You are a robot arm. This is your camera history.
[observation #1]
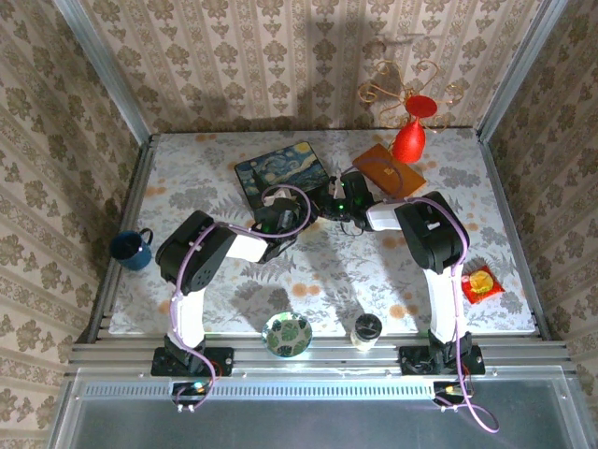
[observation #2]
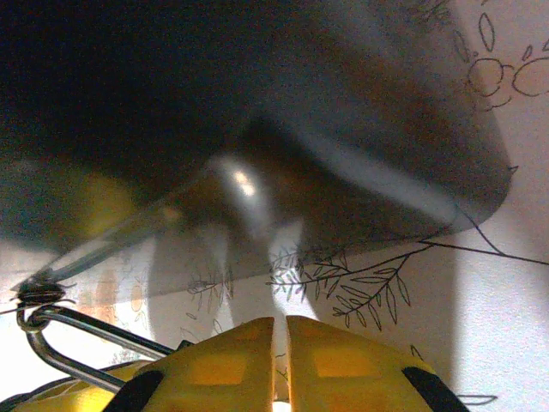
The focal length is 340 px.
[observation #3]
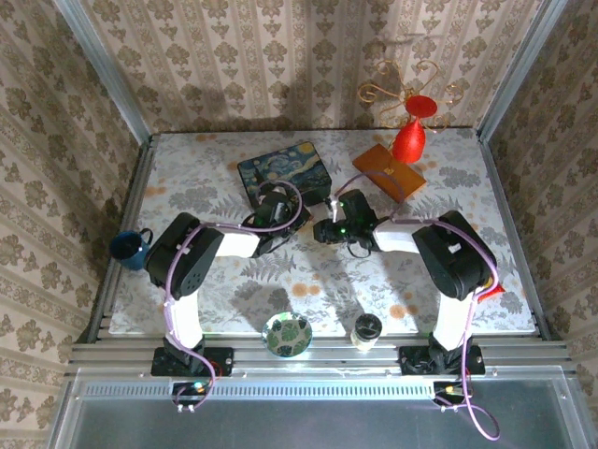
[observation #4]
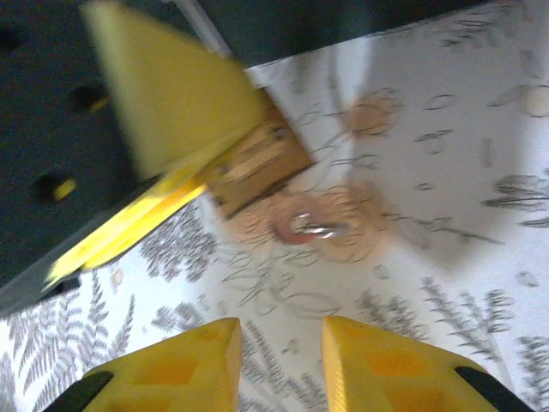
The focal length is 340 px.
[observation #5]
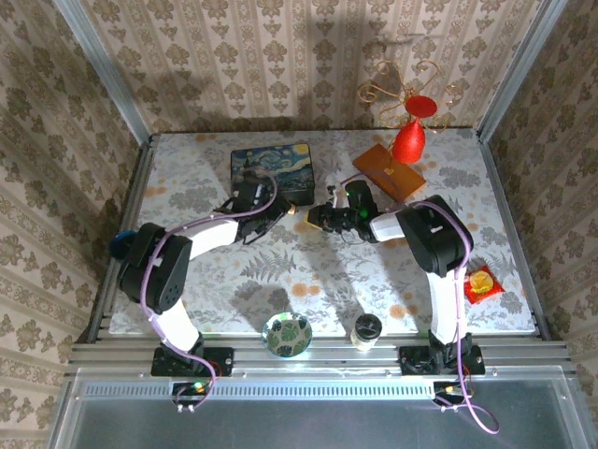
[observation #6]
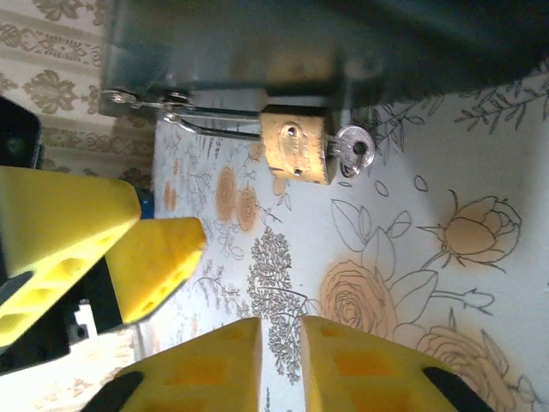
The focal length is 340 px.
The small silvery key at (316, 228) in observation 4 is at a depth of twelve centimetres.
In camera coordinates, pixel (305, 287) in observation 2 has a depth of ten centimetres.
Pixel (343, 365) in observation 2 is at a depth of seven centimetres.
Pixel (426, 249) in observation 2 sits eight centimetres from the camera.
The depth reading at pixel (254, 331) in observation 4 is thirteen centimetres.
